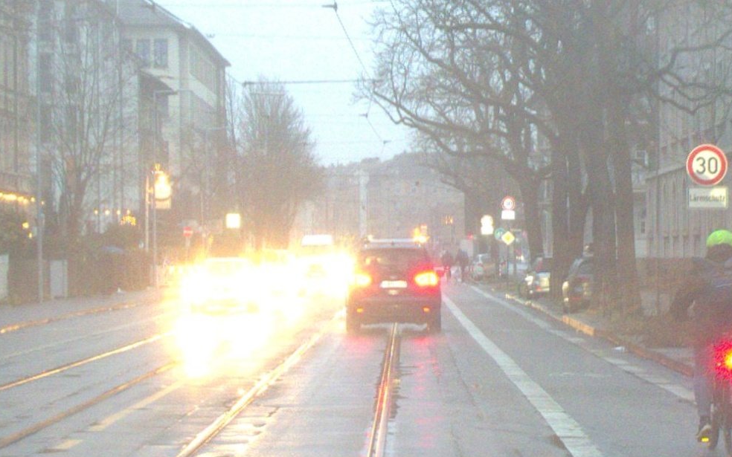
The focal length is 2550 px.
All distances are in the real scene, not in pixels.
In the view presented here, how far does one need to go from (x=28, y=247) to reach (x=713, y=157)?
42920mm

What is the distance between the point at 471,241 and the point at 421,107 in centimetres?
209

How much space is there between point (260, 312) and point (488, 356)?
3046 centimetres

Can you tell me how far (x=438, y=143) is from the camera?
37.3 meters

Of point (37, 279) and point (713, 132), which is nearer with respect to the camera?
point (713, 132)

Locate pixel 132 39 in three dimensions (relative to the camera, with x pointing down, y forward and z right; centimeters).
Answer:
(-510, 6918, -630)

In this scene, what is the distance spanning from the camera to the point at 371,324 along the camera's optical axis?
48.4 metres

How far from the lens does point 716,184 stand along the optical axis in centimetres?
3688

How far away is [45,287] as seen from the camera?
252ft

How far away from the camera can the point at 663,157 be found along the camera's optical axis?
3704 centimetres

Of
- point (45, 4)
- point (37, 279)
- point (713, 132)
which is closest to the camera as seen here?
point (713, 132)

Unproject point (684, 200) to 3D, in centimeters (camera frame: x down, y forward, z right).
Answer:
(-41, 3690, 463)

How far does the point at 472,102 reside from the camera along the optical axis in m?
37.1

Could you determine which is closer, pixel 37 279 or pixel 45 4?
pixel 45 4

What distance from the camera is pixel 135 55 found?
6918 centimetres

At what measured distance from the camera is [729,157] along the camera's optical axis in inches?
1450

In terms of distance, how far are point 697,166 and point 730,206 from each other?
0.77 m

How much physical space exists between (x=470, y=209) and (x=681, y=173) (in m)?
3.11

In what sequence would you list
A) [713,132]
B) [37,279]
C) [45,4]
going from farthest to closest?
[37,279]
[45,4]
[713,132]

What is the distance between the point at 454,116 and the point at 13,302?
35072mm

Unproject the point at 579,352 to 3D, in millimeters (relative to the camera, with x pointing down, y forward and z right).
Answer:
(1796, 37056, 3109)

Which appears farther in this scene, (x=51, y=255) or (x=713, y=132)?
(x=51, y=255)

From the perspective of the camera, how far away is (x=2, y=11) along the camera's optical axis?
6783 centimetres
